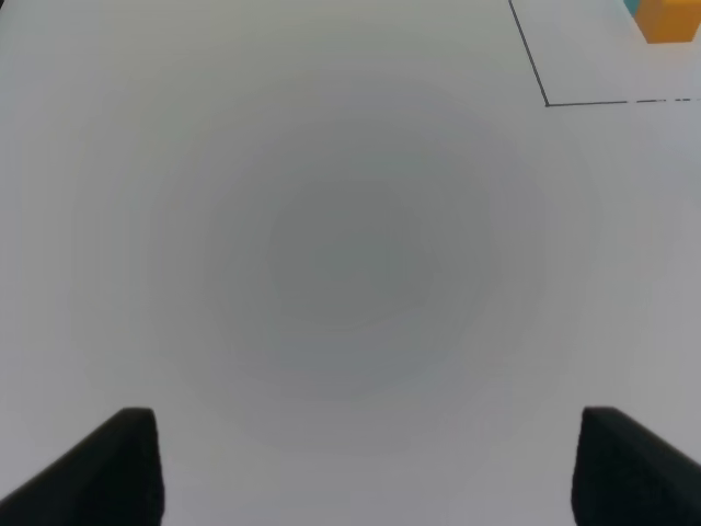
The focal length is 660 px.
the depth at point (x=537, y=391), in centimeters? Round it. approximately 38 cm
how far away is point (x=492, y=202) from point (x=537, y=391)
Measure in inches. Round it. approximately 6 in
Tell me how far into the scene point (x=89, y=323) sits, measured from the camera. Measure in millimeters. approximately 399 mm
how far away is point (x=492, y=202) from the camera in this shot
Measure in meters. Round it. approximately 0.47 m
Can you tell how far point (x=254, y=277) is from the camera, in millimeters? approximately 424 mm
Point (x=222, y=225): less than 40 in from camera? yes
